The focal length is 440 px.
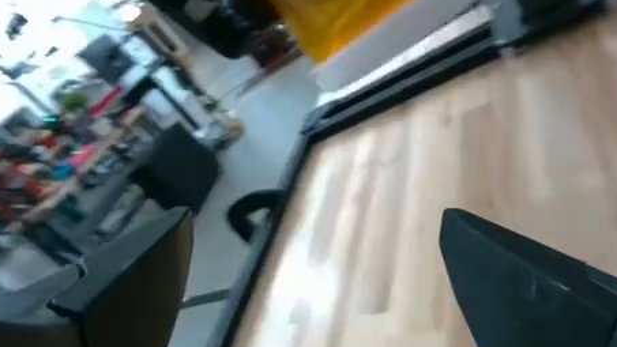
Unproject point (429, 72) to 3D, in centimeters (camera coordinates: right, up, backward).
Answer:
(16.3, 13.7, -60.0)

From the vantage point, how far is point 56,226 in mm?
3380

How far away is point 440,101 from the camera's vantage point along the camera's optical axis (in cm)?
56.0

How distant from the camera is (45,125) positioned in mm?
3737

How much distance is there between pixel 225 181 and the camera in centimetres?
353.8

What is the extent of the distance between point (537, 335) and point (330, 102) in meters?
0.695

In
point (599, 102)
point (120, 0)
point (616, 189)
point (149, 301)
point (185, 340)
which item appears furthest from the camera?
point (120, 0)

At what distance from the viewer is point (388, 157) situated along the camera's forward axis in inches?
21.51

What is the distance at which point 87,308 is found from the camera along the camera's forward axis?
0.060m

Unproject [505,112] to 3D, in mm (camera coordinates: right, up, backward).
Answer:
(202, 63, -459)

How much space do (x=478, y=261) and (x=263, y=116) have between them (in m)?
4.138

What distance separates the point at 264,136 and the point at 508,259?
143.66 inches

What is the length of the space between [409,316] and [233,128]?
13.122 ft

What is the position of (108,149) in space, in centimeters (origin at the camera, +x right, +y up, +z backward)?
(-174.4, 21.5, -373.6)

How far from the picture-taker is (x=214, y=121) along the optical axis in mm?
4246

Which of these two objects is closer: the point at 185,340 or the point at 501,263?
the point at 501,263

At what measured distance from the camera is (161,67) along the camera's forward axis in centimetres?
423.7

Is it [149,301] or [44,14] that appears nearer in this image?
[149,301]

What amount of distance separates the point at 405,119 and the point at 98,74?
13.332 feet

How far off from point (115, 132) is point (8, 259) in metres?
1.317

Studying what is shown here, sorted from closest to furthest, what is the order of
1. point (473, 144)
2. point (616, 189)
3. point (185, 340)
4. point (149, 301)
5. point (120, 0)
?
point (149, 301)
point (616, 189)
point (473, 144)
point (185, 340)
point (120, 0)

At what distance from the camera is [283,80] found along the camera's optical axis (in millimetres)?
4583

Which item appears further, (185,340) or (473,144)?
(185,340)
